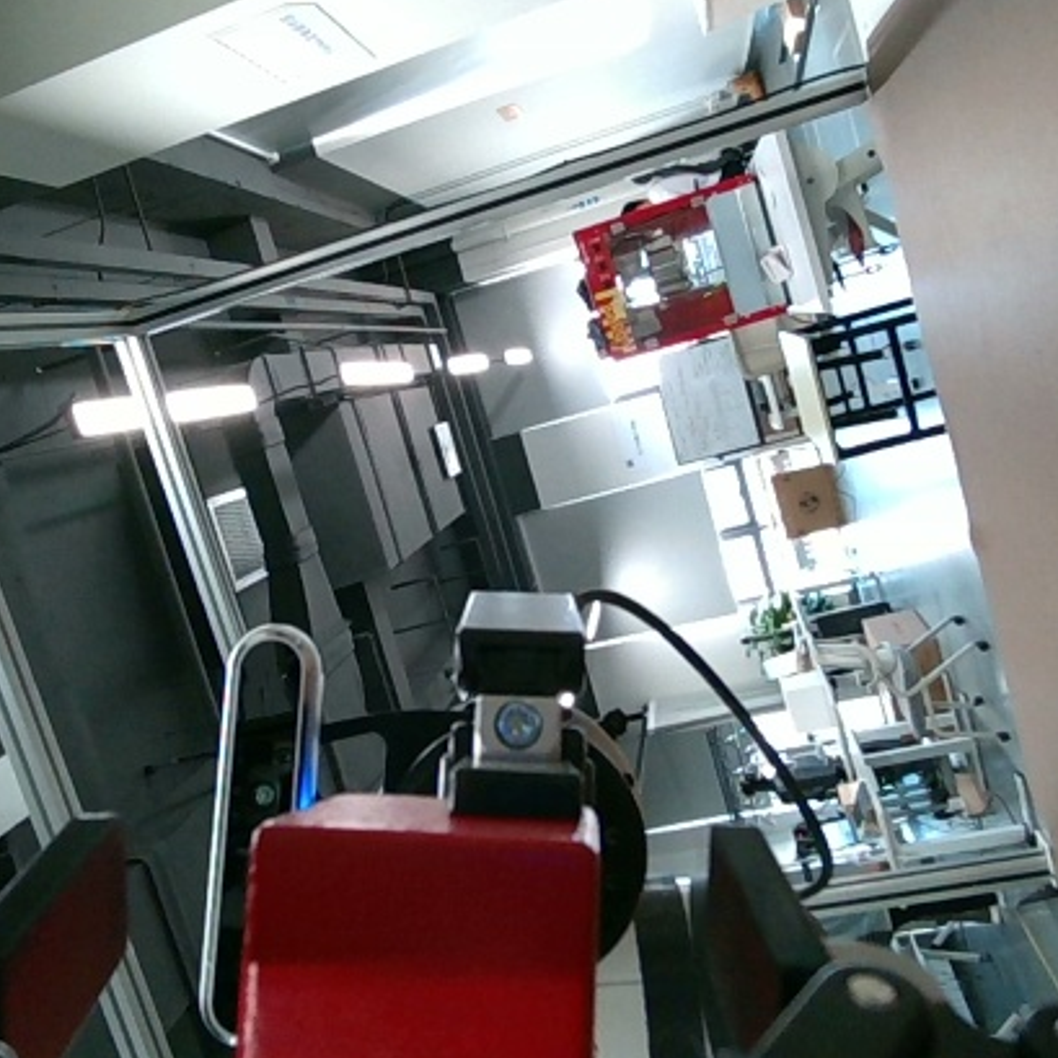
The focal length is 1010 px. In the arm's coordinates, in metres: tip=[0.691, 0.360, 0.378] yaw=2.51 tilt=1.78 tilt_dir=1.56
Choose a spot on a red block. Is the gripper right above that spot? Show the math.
Red block: pixel (420, 958)
Spot straight below the gripper: (427, 847)
Gap right in the picture ≈ 0.016 m
Gap up in the picture ≈ 0.012 m, after correcting for the viewing angle (in raw pixels, the point is below the landing spot)
Picture right, in the arm's axes = (cos(yaw), sin(yaw)) = (cos(2.51), sin(2.51)) = (-0.807, 0.590)
Picture up, in the arm's axes = (-sin(yaw), cos(yaw)) = (-0.590, -0.807)
Move = gap right × picture right + gap up × picture up = 0.016 × (-0.807, 0.590) + 0.012 × (-0.590, -0.807) = (-0.020, 0.000) m
Goal = tip + move = (0.691, 0.360) + (-0.020, 0.000) = (0.671, 0.360) m
Distance to move = √((-0.020)² + 0.000²) = 0.02000 m
Lined up (within 0.02 m)? 0.02000 ≥ 0.02, so no
